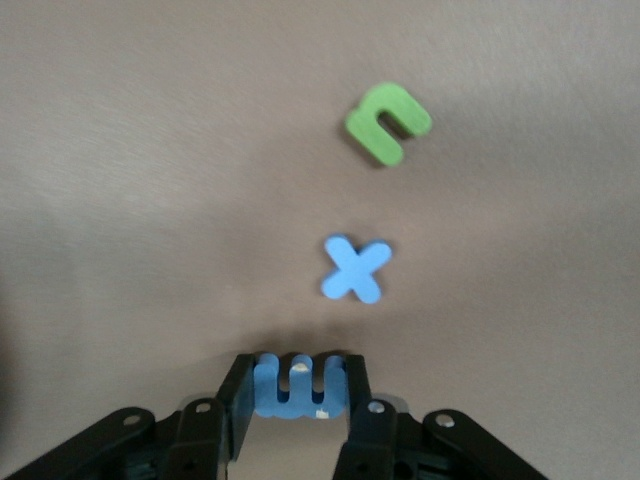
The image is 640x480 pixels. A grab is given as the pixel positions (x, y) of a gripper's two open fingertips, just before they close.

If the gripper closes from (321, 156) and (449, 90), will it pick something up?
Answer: Yes

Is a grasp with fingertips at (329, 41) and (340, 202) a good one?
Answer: No

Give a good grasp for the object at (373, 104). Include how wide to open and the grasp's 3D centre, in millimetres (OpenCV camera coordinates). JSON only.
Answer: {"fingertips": [[338, 79], [430, 167]], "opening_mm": 46, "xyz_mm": [23, -43, 140]}

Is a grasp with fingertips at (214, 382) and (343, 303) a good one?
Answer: No

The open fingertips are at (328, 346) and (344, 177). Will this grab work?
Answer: Yes

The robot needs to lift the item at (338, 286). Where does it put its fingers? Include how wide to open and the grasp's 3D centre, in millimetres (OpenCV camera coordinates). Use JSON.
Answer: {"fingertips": [[296, 258], [410, 273]], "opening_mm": 45, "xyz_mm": [12, 8, 151]}

